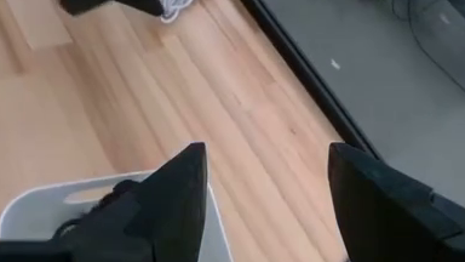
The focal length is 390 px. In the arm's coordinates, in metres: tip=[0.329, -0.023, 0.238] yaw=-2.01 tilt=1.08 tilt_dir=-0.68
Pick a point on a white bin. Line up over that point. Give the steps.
White bin: pixel (40, 209)
Going straight down, the gripper lands: below the image
Gap right in the image ≈ -0.067 m
Gap up in the image ≈ 0.041 m
Image right, in the arm's axes = (cos(yaw), sin(yaw)) = (cos(-2.01), sin(-2.01)) = (-0.425, -0.905)
Image up, in the arm's axes = (-sin(yaw), cos(yaw)) = (0.905, -0.425)
Move = gap right × image right + gap up × image up = -0.067 × (-0.425, -0.905) + 0.041 × (0.905, -0.425) = (0.066, 0.043) m
Goal = tip + move = (0.329, -0.023) + (0.066, 0.043) = (0.395, 0.020) m
Distance to move = √(0.066² + 0.043²) = 0.079 m
Lined up before moving (within 0.02 m)? 0.079 ≥ 0.02, so no
